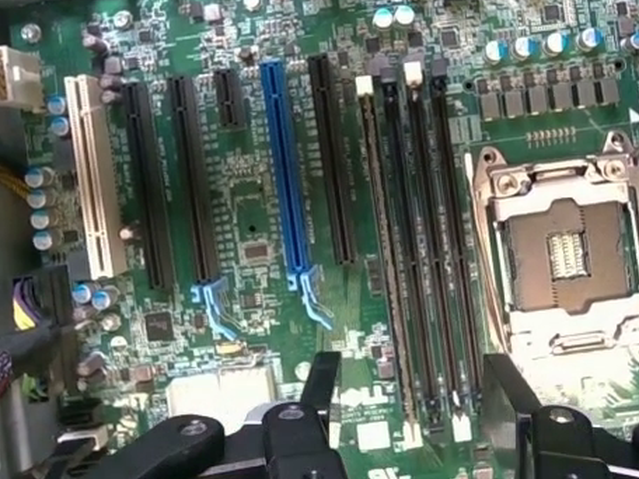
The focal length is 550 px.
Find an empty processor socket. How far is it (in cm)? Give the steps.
Position in the image: (565, 258)
Edge pixels: (556, 159), (581, 353)
Size in the image = sqrt((581 - 556)^2 + (353 - 159)^2) = 196 px
Real size ≈ 8.4 cm
Depth = focal length * real size / size in the image = 550 * 8.4 / 196 = 23.6 cm
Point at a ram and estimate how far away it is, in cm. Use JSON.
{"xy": [386, 235], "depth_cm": 23.8}
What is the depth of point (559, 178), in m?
0.24
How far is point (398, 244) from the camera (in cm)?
23.9
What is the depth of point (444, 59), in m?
0.22
